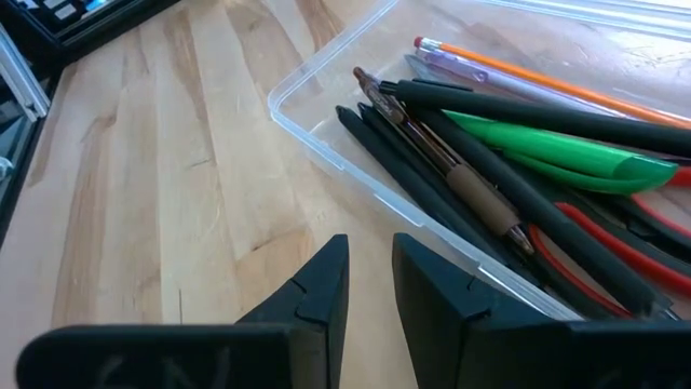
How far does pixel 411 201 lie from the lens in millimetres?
163

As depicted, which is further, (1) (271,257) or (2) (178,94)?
(2) (178,94)

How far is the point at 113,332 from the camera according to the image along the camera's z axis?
34mm

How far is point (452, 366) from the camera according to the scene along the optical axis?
67 mm

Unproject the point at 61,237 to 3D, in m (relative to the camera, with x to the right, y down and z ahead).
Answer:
(-0.198, 0.029, 0.245)

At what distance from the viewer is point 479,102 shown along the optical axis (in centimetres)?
15.2

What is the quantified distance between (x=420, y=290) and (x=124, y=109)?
339 millimetres

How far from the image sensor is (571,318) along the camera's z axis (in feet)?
0.360

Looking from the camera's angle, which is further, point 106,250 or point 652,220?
point 106,250

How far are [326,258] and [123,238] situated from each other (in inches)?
7.53

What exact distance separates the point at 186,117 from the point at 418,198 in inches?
8.21

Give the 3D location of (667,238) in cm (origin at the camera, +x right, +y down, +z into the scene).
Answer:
(10.5, 1.4, 11.4)

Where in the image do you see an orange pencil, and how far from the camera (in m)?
[540,78], 0.172 m

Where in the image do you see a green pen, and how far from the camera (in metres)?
(540,146), 0.136 metres

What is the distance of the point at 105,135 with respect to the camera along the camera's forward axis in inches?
12.01

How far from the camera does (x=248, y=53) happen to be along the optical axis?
300mm

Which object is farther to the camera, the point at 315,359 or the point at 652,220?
the point at 652,220

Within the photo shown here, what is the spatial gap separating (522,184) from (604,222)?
0.029 metres

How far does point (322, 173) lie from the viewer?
7.68 inches
